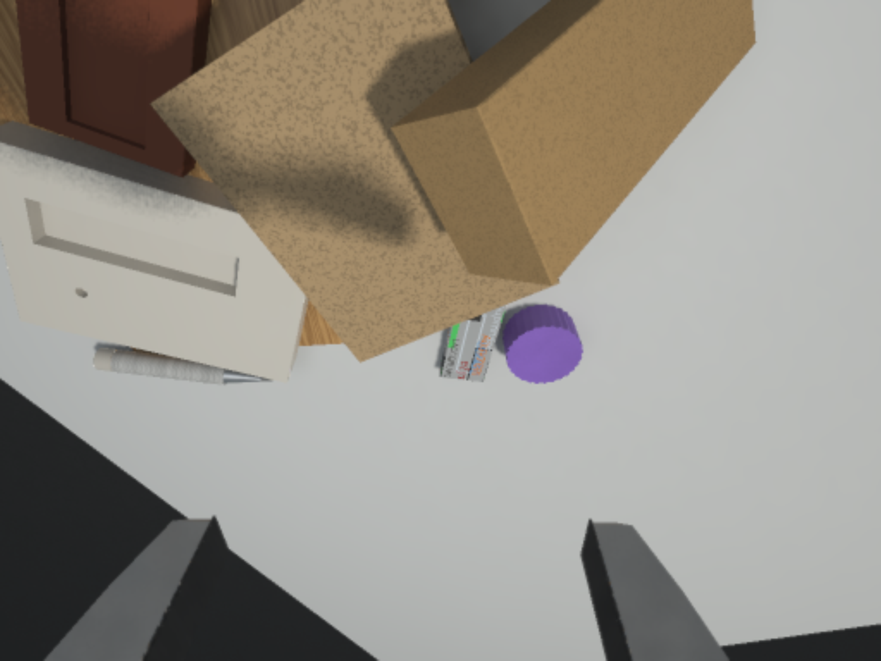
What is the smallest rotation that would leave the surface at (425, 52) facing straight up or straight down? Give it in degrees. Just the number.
0
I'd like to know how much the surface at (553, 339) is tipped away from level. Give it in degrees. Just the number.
0
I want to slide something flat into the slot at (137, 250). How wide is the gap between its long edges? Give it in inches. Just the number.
1.1
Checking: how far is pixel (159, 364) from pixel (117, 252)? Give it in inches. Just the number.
3.5
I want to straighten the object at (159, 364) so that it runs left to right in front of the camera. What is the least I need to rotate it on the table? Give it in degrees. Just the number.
10
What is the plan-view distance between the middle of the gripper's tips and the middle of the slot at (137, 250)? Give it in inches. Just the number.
6.2
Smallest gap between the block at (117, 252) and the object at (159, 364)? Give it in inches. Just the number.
0.6
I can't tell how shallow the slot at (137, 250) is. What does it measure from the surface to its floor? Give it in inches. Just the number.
0.4
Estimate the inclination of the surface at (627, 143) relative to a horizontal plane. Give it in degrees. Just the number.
45
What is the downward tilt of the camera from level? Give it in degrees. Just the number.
52
